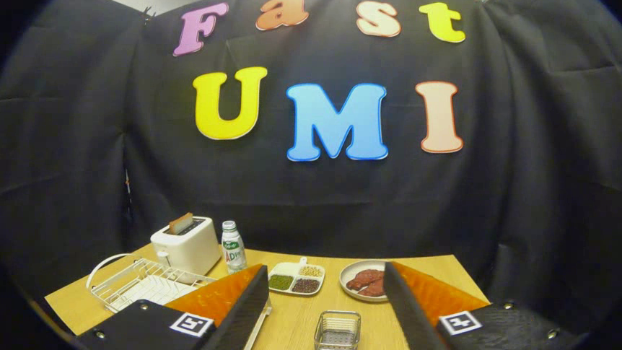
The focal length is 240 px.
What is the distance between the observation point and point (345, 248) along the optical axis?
85.8 centimetres

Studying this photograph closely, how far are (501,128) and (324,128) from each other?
696mm

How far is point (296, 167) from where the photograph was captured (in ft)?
2.727

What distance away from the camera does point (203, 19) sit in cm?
76.8

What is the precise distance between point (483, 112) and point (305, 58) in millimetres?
719

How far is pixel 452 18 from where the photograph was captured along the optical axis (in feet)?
2.180

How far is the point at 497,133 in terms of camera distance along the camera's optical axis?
0.690m

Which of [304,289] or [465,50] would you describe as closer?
[304,289]

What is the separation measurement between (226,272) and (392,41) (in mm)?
1094

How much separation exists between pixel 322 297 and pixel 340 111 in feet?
2.202

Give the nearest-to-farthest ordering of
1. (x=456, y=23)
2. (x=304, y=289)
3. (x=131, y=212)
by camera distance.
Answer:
(x=304, y=289) → (x=456, y=23) → (x=131, y=212)

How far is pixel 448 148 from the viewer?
0.758m

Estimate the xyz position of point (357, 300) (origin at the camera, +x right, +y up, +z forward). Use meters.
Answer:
(0.112, -0.368, 0.516)

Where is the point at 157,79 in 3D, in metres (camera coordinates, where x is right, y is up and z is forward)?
(-0.708, 0.492, 0.822)

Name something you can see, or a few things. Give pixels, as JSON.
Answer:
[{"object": "wire basket", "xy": [338, 335]}, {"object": "dish rack", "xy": [139, 281]}]

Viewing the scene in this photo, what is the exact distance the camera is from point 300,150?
82.1cm

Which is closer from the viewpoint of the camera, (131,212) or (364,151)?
(364,151)

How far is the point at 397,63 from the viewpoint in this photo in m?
0.742
